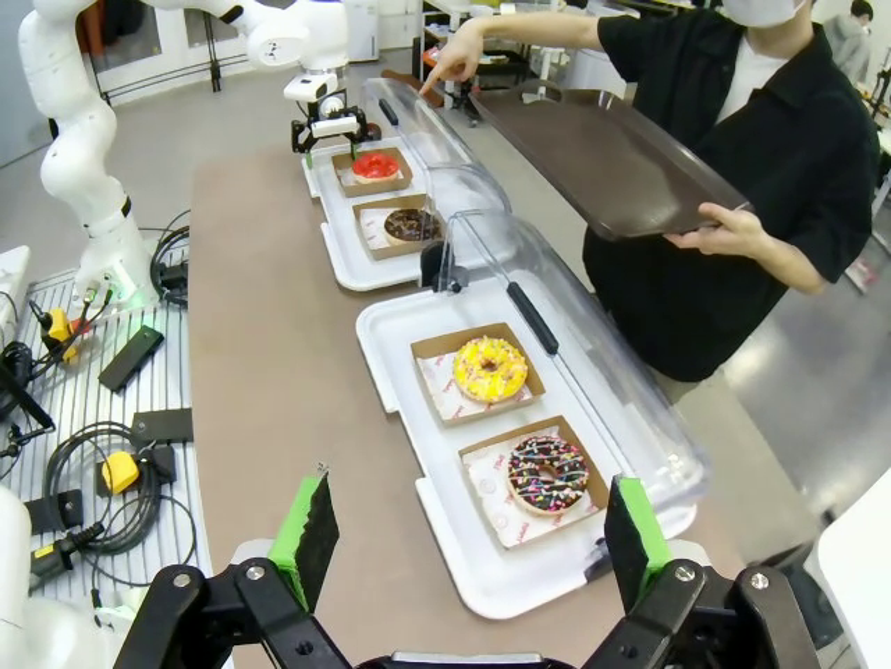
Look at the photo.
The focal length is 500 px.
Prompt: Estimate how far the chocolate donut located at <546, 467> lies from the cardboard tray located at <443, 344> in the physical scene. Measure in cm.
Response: Around 22.4 centimeters

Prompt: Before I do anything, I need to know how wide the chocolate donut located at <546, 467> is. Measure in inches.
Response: Around 3.6 inches

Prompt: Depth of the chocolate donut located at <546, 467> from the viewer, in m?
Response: Around 0.550 meters

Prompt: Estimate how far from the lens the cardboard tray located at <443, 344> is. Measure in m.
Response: Around 0.681 meters

